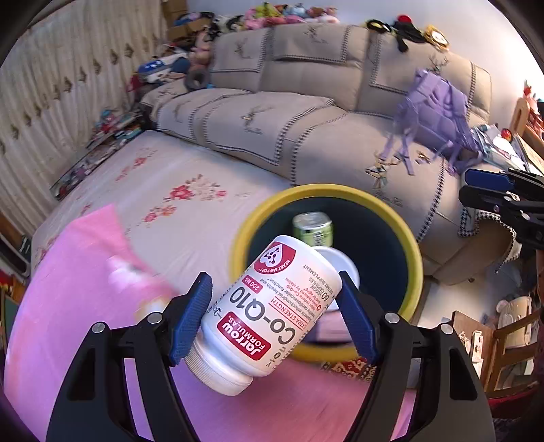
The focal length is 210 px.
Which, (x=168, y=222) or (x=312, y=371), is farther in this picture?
(x=168, y=222)

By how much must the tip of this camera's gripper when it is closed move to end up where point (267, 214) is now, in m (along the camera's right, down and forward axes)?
(-0.003, -0.048, 0.147)

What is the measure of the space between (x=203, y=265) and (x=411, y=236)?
71.3 cm

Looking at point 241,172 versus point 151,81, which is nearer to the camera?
point 241,172

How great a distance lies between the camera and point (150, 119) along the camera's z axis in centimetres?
160.2

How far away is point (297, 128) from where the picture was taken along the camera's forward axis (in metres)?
0.823

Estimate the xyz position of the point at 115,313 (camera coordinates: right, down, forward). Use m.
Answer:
(-0.152, 0.088, 0.150)

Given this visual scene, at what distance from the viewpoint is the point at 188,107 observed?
121.3 cm

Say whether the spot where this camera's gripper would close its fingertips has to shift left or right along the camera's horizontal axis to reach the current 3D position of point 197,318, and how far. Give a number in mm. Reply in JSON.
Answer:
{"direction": "left", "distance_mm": 33}

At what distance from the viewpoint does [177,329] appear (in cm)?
6.6

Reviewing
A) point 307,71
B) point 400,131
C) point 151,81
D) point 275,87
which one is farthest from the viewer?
point 151,81

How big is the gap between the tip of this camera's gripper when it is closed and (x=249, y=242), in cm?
13.2

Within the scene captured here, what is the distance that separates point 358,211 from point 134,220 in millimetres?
1113

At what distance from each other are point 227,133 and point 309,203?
2.979ft

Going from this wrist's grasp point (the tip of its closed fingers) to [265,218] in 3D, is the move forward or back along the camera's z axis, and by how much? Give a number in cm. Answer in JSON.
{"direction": "forward", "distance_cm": 14.6}

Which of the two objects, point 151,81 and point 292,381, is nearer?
point 292,381

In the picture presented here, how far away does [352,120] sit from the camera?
2.925 ft

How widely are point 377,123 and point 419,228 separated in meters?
0.577

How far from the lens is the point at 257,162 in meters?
1.019

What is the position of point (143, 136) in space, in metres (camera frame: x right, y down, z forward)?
(-1.280, -0.889, 1.700)

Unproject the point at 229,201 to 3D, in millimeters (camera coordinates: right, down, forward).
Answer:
(-191, -110, 975)

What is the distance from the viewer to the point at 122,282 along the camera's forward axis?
6.82 inches

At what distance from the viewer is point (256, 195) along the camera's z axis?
977 millimetres

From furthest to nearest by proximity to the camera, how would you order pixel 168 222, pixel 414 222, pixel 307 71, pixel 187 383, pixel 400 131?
pixel 307 71 → pixel 168 222 → pixel 400 131 → pixel 414 222 → pixel 187 383

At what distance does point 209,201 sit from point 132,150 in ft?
4.195

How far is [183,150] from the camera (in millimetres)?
1364

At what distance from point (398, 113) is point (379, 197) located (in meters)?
0.423
